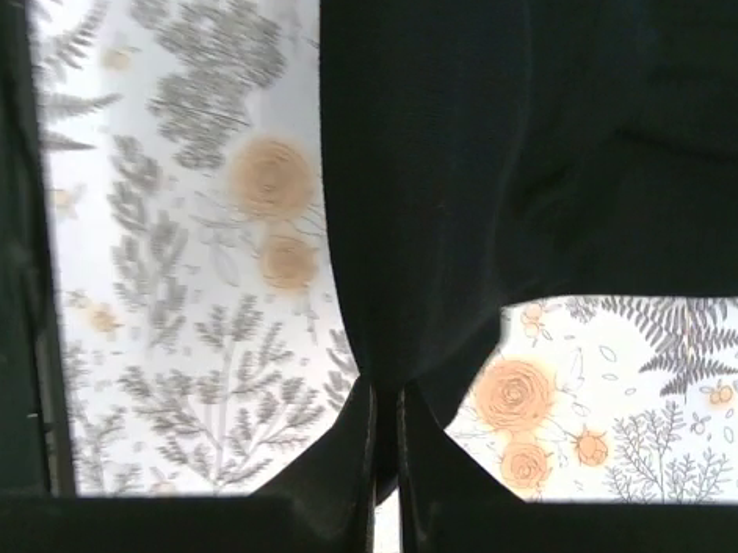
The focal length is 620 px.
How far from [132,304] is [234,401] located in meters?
0.07

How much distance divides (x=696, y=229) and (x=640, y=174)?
0.04m

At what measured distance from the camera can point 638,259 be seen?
12.43 inches

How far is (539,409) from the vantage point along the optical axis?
33.3 centimetres

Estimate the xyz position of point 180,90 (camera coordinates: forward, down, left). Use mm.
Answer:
(309, -91, 91)

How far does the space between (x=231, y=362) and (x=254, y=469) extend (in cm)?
6.0

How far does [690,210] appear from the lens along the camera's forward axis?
311 mm

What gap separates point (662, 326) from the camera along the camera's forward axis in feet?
1.09

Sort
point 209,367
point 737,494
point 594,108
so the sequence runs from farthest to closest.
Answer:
point 737,494, point 209,367, point 594,108

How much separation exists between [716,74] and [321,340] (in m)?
0.24

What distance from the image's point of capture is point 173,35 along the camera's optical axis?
30.6 centimetres

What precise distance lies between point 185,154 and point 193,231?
0.124ft

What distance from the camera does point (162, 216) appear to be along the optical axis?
0.31 metres

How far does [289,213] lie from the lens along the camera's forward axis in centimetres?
31.7

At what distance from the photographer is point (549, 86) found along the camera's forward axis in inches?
11.53

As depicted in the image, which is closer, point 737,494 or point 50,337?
point 50,337

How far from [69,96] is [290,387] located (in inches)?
7.06

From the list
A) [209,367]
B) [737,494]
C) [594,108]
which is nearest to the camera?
[594,108]

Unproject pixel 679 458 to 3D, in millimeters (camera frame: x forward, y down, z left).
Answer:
(340, 105, -179)

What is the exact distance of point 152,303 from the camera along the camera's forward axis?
31.8 cm

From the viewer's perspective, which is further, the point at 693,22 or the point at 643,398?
the point at 643,398

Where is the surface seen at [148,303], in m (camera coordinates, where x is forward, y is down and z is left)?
(0.318, 0.014, 0.112)

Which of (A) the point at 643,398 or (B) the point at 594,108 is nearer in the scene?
(B) the point at 594,108
